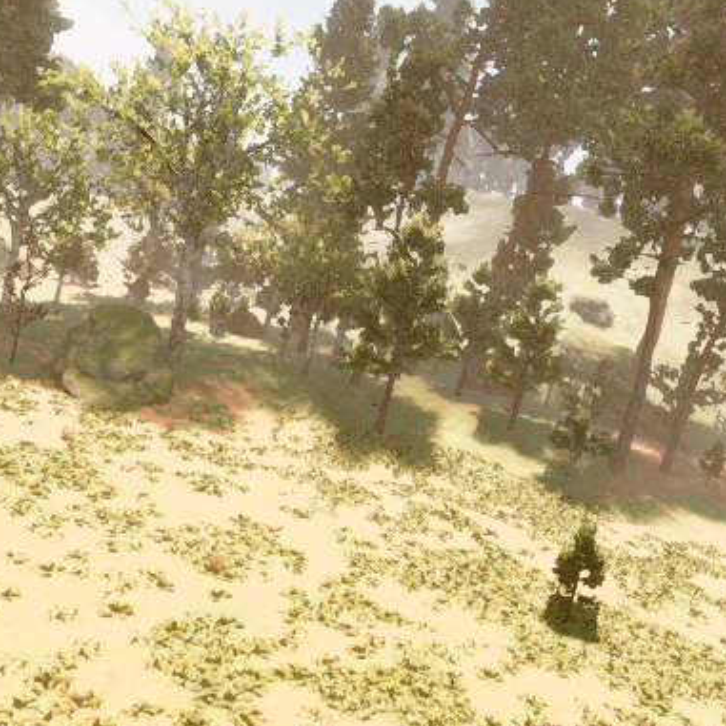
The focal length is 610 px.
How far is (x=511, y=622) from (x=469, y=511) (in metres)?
10.5

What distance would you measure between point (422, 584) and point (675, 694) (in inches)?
338

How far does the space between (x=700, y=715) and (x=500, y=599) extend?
703 cm

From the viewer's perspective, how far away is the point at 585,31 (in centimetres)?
4861

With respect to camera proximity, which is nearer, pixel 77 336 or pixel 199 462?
pixel 199 462

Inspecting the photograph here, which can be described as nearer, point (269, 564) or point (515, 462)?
point (269, 564)

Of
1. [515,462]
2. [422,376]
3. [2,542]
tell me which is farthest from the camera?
[422,376]

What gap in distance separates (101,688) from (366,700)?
18.9ft

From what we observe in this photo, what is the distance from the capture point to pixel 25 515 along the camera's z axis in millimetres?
20101

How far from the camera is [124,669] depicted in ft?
46.7

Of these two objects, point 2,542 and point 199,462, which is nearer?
point 2,542

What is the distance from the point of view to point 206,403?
37.7 metres

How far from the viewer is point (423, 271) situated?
40814 mm

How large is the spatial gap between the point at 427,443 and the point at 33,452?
73.2 ft

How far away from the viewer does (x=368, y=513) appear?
2766 cm

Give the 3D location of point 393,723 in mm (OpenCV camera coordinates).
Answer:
(761, 8151, 14099)

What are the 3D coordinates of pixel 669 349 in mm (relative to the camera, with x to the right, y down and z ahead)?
(39420, -1719, 74744)

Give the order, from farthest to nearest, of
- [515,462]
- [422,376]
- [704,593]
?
[422,376] > [515,462] > [704,593]

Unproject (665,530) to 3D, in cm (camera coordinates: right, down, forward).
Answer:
(1791, 984, 3473)

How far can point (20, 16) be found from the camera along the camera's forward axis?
41038mm

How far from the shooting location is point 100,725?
39.2 feet

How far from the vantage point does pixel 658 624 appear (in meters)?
22.7

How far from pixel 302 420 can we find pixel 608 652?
76.2 feet
